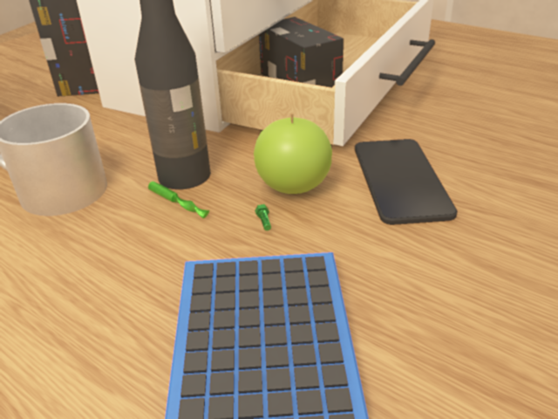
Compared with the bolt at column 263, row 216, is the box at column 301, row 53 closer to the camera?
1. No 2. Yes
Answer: 1
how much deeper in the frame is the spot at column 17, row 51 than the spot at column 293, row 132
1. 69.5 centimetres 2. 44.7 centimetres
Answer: 2
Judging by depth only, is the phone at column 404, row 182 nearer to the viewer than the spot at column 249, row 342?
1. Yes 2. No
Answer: 2
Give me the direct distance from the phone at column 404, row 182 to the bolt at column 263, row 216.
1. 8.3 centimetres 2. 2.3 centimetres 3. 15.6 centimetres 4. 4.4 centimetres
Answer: 3
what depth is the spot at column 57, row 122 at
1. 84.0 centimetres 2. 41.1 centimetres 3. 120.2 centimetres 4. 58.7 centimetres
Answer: 4
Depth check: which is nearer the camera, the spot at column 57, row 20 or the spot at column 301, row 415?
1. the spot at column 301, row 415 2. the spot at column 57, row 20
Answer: 1
